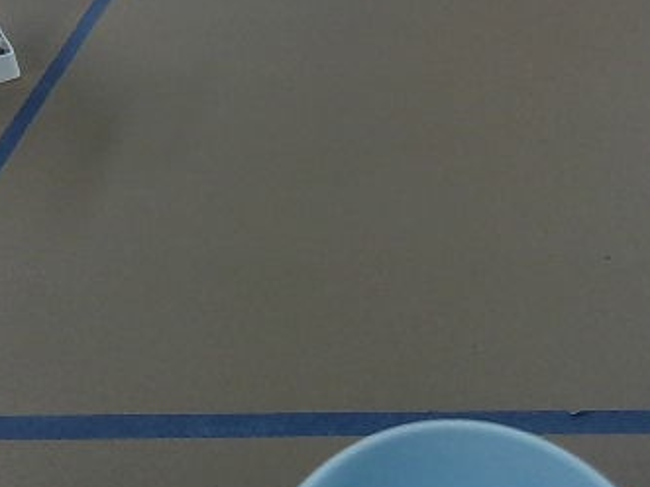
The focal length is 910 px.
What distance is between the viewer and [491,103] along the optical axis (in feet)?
1.423

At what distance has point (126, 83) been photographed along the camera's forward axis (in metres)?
0.473

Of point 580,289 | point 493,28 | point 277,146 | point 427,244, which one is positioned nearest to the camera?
point 580,289

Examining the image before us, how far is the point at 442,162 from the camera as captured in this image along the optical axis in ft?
1.300

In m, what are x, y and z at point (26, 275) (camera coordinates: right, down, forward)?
(-0.112, 0.012, 0.353)

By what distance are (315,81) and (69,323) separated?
0.631ft

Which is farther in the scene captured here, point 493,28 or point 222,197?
point 493,28

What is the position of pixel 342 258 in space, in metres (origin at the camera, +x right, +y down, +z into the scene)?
(0.007, 0.006, 0.348)

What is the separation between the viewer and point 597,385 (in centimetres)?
28.6

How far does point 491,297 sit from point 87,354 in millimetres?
142

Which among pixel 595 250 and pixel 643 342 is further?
pixel 595 250

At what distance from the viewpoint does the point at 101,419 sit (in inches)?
11.53

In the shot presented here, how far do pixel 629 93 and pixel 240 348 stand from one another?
24.0 cm

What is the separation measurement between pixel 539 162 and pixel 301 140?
108 millimetres

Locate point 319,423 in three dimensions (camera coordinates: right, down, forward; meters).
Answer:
(-0.002, 0.056, 0.284)

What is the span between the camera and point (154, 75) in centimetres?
47.7

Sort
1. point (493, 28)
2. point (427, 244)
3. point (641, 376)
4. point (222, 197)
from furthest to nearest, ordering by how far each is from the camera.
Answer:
point (493, 28) > point (222, 197) > point (427, 244) > point (641, 376)

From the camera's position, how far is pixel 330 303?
0.328 m

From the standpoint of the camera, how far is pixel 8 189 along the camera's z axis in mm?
402

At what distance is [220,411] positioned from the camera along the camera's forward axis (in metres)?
0.291

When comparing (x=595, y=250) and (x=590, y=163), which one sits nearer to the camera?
(x=595, y=250)

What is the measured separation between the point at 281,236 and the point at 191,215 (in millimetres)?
41

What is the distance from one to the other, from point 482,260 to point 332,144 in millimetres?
105
